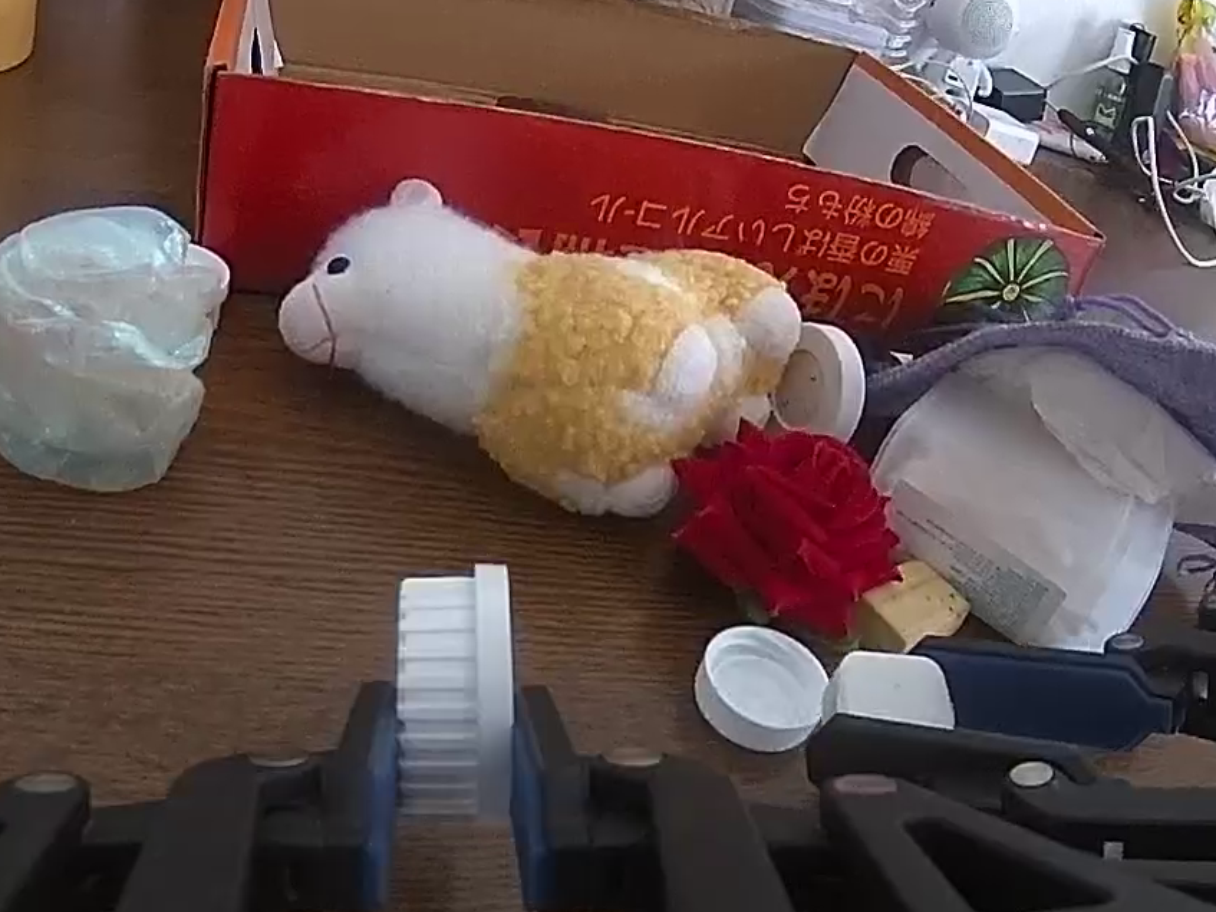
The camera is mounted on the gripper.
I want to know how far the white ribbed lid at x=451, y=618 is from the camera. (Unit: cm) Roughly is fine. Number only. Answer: 15
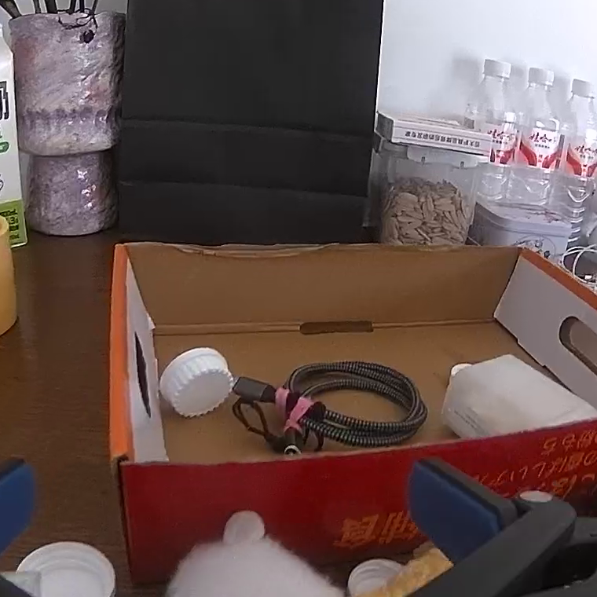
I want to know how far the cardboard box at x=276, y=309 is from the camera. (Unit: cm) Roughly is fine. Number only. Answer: 43
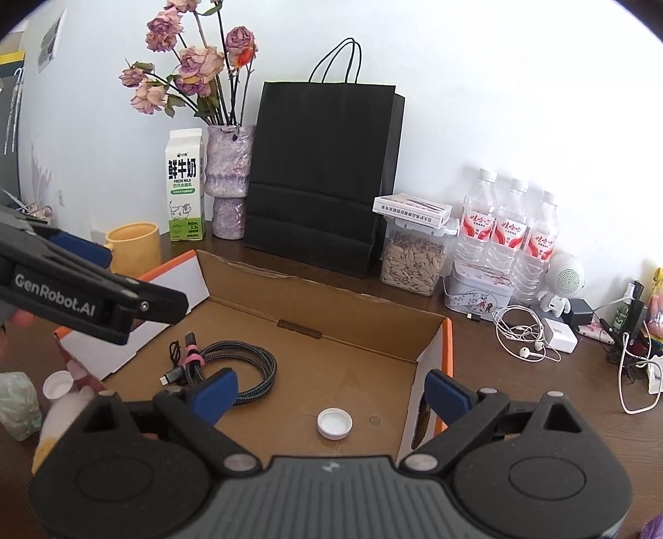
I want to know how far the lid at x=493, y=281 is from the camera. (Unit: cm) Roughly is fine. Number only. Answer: 44
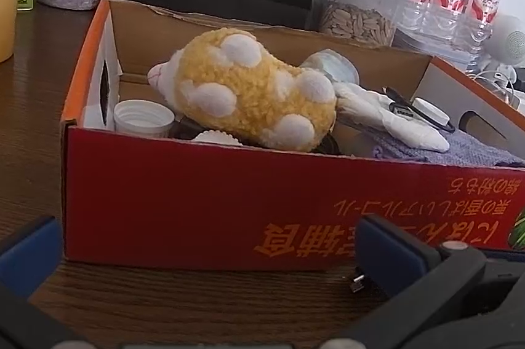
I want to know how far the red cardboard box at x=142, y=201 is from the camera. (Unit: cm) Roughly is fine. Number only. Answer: 18
